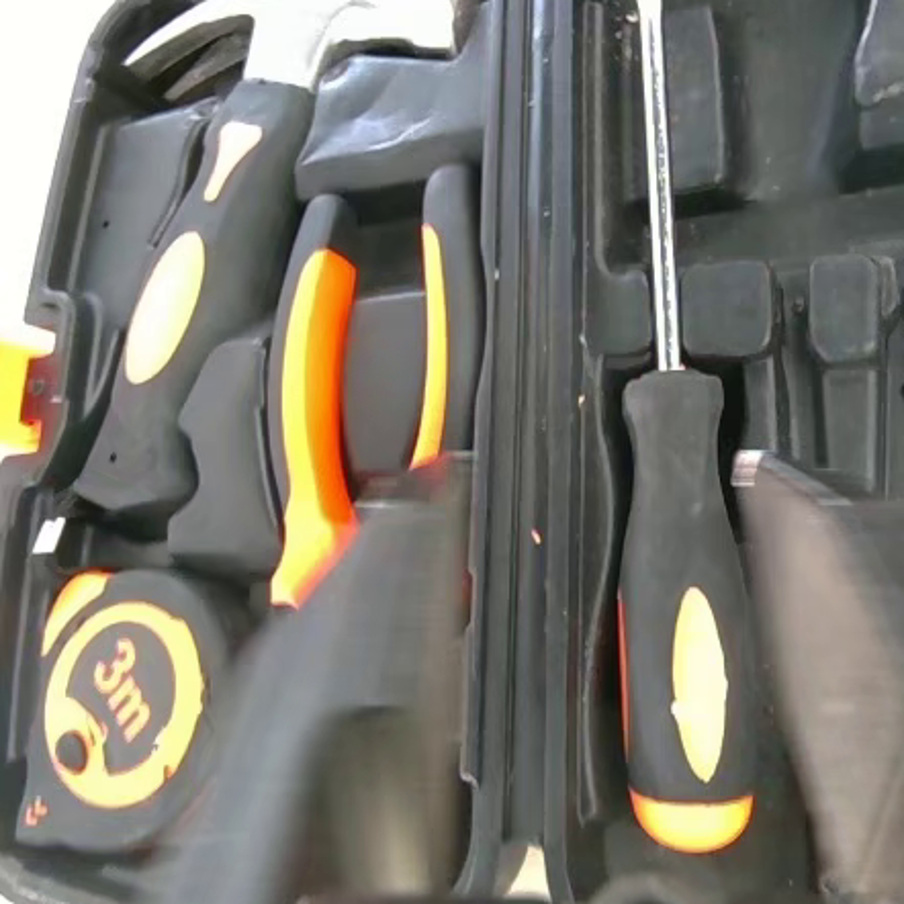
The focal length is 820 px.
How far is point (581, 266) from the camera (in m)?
0.165
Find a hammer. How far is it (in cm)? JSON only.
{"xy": [223, 246], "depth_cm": 19.7}
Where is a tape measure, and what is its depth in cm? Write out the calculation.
Pixel: (138, 645)
Endpoints: (109, 851), (148, 572)
Apparent size = sqrt((148 - 109)^2 + (851 - 572)^2) = 282 px
Real size ≈ 6.0 cm
Depth = focal length * real size / apparent size = 820 * 6.0 / 282 = 17.4 cm
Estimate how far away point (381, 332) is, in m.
0.186
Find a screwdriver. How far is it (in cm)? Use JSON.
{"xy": [688, 686], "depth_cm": 13.9}
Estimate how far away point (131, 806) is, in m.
0.174
